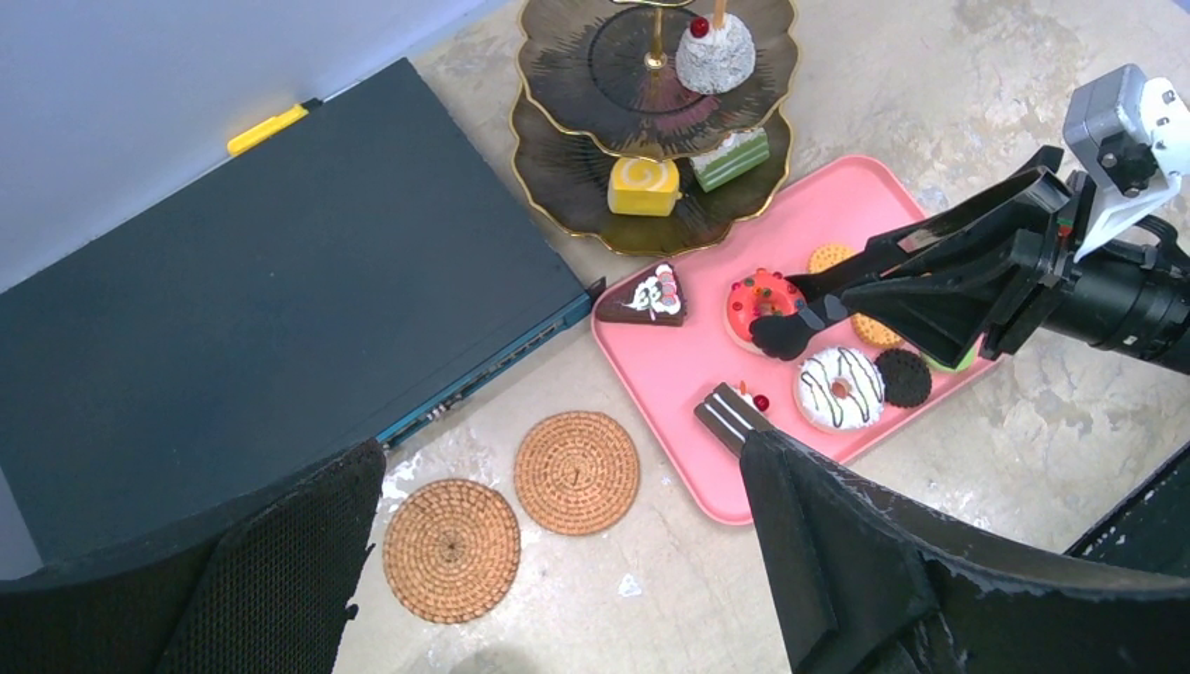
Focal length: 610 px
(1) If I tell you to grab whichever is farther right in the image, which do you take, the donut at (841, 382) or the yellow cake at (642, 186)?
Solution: the donut
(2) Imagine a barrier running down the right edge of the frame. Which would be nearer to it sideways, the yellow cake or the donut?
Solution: the donut
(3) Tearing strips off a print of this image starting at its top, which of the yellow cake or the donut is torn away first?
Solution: the yellow cake
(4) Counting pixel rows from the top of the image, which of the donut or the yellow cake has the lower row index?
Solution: the yellow cake
